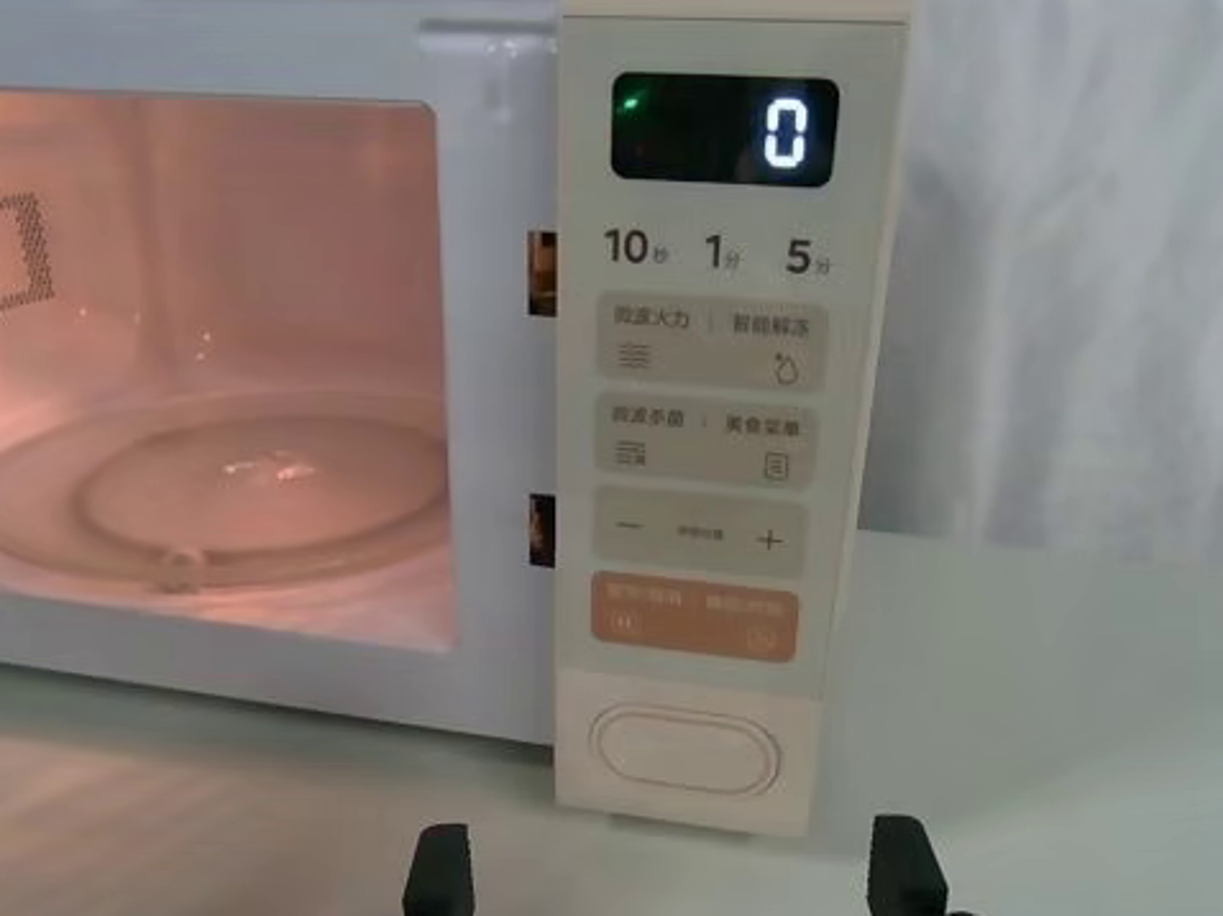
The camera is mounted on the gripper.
The actual length of the orange key is close to 5.9 cm.
The real width of the display is roughly 2.4 cm.
Between the display and the wide cream button, the one lying at greater depth is the wide cream button.
The distance from the camera to the orange key is 28.6 cm.
